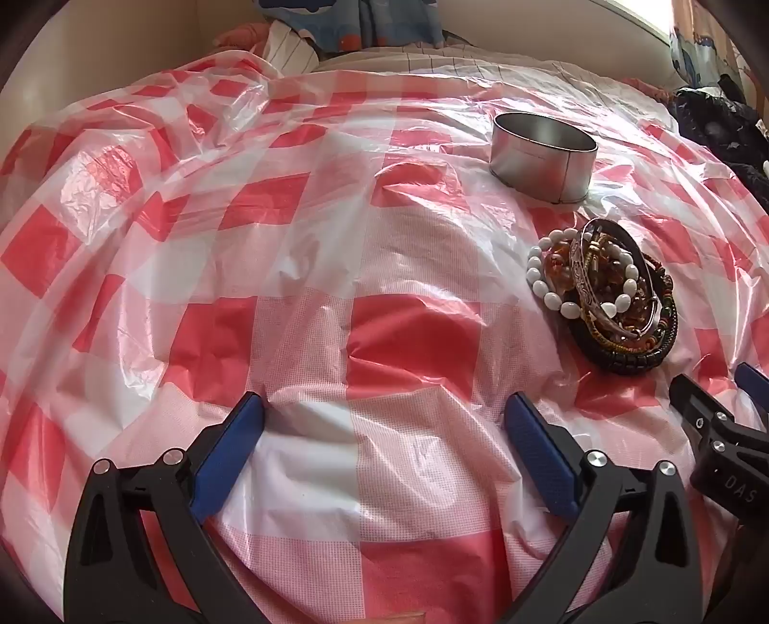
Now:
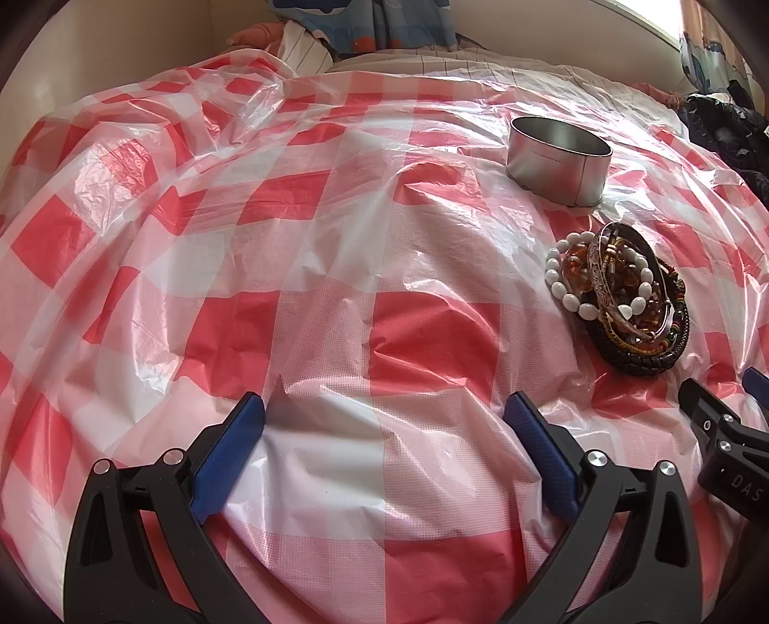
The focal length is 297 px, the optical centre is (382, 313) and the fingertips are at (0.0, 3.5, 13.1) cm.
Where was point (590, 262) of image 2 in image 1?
[572, 259]
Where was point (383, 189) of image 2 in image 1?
[360, 192]
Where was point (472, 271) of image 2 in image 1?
[450, 271]
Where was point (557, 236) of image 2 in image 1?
[540, 234]
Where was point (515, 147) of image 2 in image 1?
[498, 144]
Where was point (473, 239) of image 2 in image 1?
[452, 239]
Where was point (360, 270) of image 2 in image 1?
[338, 276]
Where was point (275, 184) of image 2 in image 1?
[256, 188]
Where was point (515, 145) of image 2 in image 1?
[498, 142]
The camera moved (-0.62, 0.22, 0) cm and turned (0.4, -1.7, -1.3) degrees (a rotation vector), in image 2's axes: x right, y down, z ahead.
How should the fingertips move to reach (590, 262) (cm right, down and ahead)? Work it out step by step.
Same point in image 1: (572, 259)
Lens distortion: too large to triangulate
Estimated depth ≈ 12.0 cm
Right of the camera ≈ 10.4 cm
Down from the camera ≈ -2.6 cm
Offset = (right, down, depth) - fingertips = (10.4, -2.6, 12.0) - (0.0, 3.5, 13.1) = (10.4, -6.1, -1.1) cm
Between the fingers? no
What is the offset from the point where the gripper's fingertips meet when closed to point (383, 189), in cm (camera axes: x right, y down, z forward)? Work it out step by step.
Same point in image 1: (360, 192)
Lens distortion: too large to triangulate
Estimated depth ≈ 16.6 cm
Right of the camera ≈ 0.0 cm
Down from the camera ≈ -7.4 cm
Offset = (right, down, depth) - fingertips = (0.0, -7.4, 16.6) - (0.0, 3.5, 13.1) = (0.0, -10.9, 3.5) cm
Between the fingers? no
